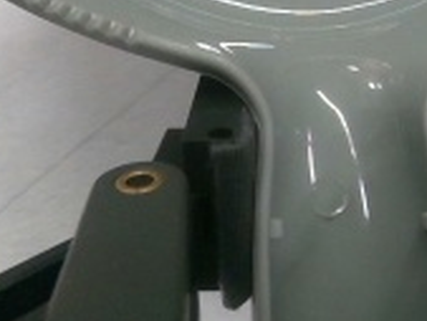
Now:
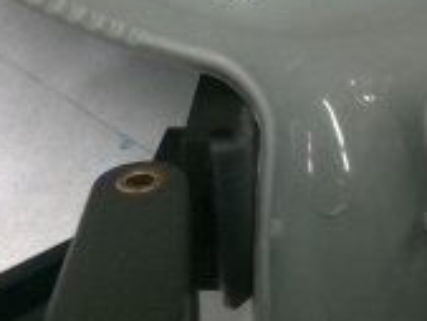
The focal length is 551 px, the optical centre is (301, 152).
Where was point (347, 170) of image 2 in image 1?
moved
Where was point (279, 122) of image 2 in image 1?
moved
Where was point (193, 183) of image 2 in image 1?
on the gripper
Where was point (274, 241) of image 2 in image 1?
moved
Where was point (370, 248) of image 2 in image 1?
moved
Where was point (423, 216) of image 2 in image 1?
moved
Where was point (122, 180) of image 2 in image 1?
on the gripper
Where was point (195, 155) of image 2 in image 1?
on the gripper
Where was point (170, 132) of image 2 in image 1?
on the gripper
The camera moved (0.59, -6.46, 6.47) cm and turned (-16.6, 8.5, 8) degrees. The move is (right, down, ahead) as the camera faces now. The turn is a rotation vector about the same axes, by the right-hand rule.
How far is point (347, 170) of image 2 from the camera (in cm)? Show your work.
Same point in image 1: it moved, so can't triangulate
Depth ≈ 8.6 cm
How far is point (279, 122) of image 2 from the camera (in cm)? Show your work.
Same point in image 1: it moved, so can't triangulate
Depth ≈ 9.0 cm
